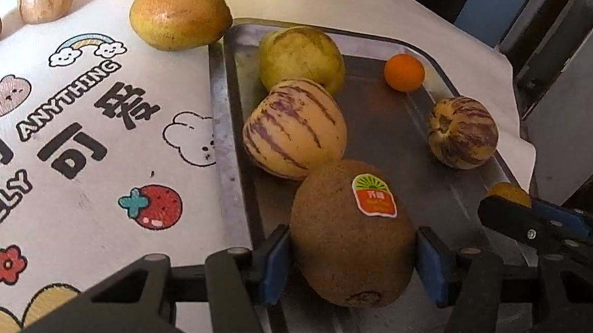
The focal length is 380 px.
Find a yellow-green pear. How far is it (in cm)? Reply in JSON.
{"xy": [299, 57], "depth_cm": 21.4}
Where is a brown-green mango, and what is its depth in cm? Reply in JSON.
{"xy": [179, 11], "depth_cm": 20.9}
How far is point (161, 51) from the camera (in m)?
0.235
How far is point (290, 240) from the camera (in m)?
0.134
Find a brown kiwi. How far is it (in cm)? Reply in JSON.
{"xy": [353, 231], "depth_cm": 12.7}
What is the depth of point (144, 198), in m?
0.159
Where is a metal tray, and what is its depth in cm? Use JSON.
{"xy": [401, 142], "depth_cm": 26.5}
